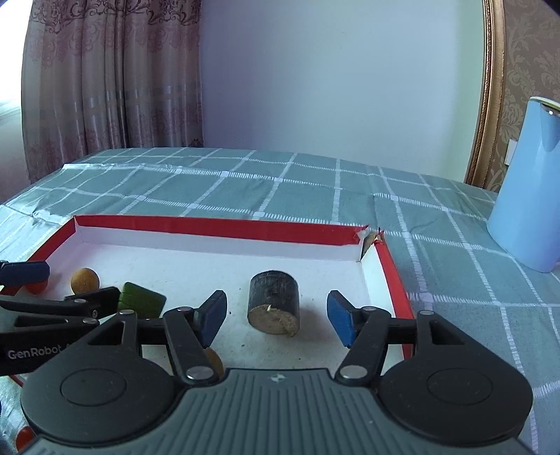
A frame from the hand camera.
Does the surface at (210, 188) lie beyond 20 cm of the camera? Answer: Yes.
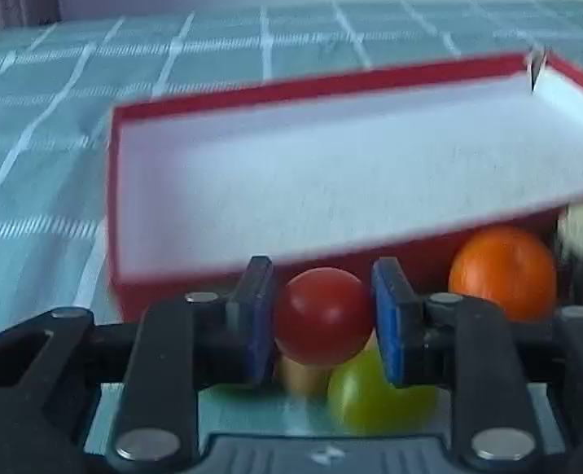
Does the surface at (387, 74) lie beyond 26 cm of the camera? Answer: Yes.
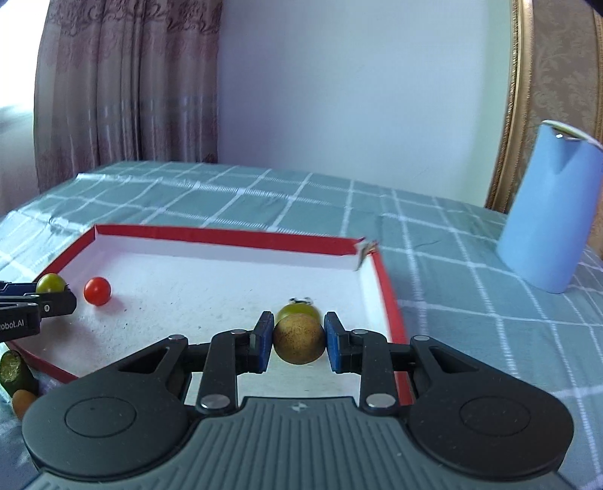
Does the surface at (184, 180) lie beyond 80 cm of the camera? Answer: No.
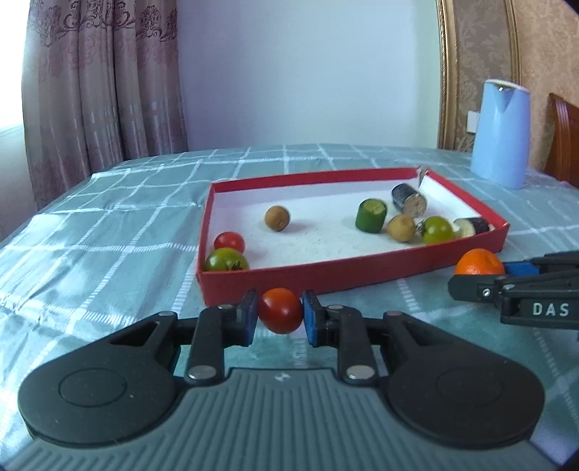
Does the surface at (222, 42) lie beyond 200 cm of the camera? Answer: No.
